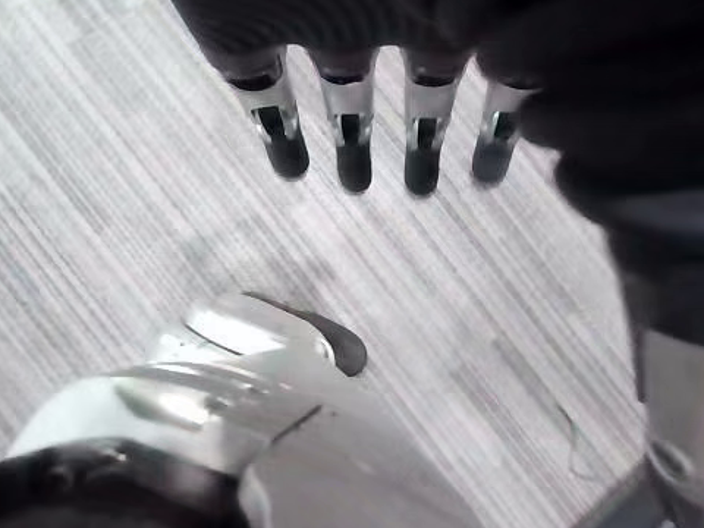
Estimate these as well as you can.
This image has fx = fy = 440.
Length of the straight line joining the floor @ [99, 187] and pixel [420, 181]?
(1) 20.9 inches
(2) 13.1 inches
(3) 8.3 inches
(1)
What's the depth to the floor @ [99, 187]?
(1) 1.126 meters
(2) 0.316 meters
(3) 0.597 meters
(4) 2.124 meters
(3)
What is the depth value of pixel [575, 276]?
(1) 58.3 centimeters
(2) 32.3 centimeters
(1)
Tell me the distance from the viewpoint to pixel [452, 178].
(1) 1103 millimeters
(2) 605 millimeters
(2)
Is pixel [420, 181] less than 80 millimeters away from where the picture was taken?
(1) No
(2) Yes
(1)
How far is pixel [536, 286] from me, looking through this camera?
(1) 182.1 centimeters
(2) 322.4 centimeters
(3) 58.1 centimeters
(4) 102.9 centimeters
(3)
